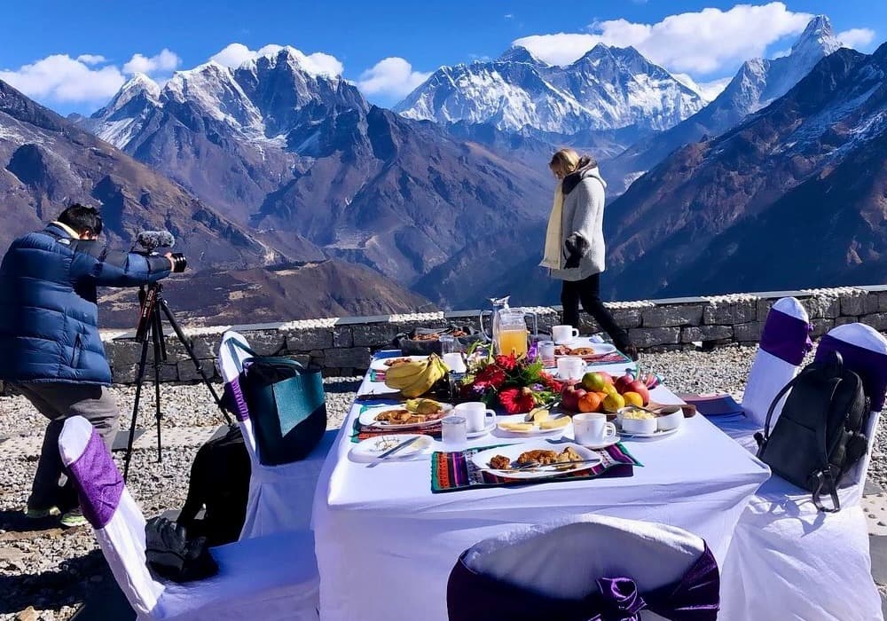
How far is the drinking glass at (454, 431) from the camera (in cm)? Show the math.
Opposite edges: (454, 415), (454, 450)
True size parallel to the image plane ≈ 10.1 cm
Size in the image = 450 - 415 = 35 px
Focal length ≈ 750 px
Depth = focal length × true size / size in the image = 750 × 10.1 / 35 = 216.4 cm
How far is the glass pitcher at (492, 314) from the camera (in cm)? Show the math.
Opposite edges: (507, 295), (486, 339)
True size parallel to the image plane ≈ 20.4 cm
Size in the image = √((507 - 486)² + (339 - 295)²) = 49 px
Depth = focal length × true size / size in the image = 750 × 20.4 / 49 = 312.2 cm
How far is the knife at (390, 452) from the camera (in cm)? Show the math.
Opposite edges: (367, 466), (419, 436)
True size parallel to the image plane ≈ 17.1 cm
Size in the image = √((419 - 367)² + (466 - 436)²) = 60 px
Depth = focal length × true size / size in the image = 750 × 17.1 / 60 = 213.8 cm
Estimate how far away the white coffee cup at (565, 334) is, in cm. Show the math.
Opposite edges: (551, 335), (579, 335)
True size parallel to the image plane ≈ 12.8 cm
Size in the image = 579 - 551 = 28 px
Depth = focal length × true size / size in the image = 750 × 12.8 / 28 = 342.9 cm
